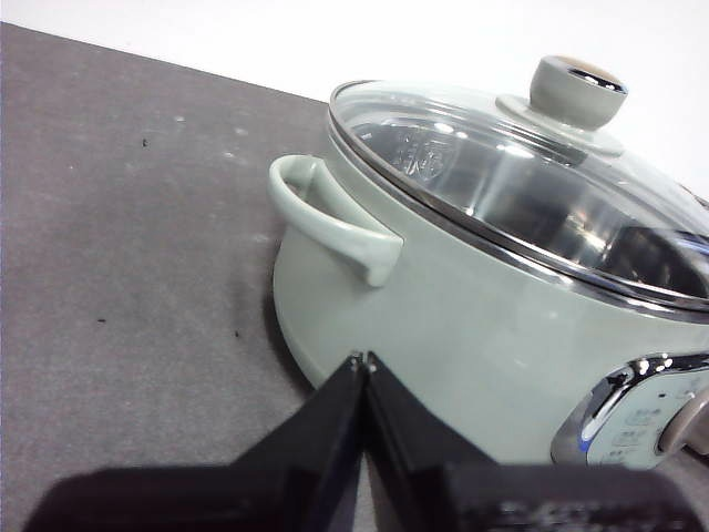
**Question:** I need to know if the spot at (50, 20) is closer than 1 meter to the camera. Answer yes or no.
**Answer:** yes

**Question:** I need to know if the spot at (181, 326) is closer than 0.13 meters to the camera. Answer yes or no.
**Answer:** no

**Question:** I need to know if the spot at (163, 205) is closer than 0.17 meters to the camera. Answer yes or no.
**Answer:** no

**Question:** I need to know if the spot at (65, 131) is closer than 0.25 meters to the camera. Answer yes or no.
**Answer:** no

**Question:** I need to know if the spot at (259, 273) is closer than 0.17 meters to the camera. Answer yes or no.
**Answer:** no

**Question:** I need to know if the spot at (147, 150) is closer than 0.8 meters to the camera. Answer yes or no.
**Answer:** yes

